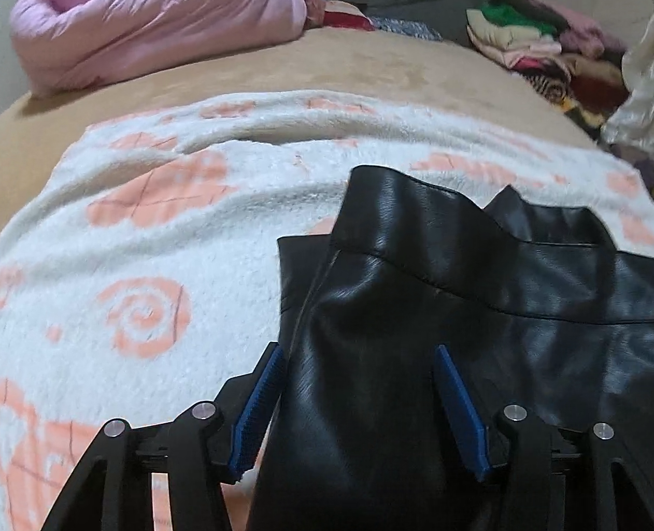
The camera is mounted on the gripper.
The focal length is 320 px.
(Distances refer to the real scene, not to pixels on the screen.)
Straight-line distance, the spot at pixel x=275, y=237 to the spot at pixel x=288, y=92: 26.6 cm.
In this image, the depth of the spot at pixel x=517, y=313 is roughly 15.7 cm.
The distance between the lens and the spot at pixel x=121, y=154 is 26.1 cm.
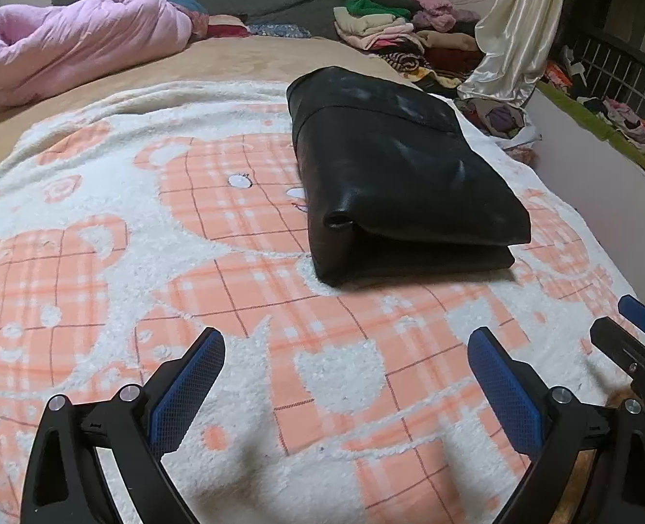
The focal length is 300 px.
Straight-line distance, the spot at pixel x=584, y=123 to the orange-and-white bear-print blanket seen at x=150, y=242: 199.7 cm.
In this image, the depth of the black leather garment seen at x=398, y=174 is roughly 21.6 cm.
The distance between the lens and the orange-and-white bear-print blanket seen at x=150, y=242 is 23.1 cm.
